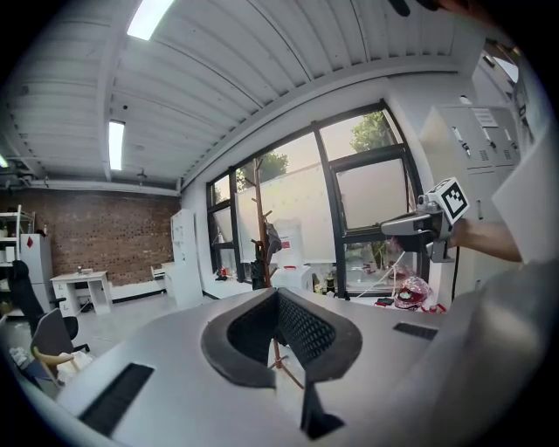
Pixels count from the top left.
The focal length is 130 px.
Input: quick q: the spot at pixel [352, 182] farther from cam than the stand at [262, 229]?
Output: Yes.
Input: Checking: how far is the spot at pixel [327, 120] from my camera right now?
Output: 1.43 meters.
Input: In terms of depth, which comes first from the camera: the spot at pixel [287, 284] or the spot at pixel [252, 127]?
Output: The spot at pixel [287, 284].
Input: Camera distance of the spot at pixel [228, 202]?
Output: 2.44 meters.
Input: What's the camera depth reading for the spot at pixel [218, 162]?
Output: 2.22 meters.
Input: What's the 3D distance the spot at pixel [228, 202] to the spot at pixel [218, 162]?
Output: 0.79 meters.
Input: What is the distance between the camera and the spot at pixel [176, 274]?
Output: 2.11 meters.
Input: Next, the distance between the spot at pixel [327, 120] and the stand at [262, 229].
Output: 1.70 meters.
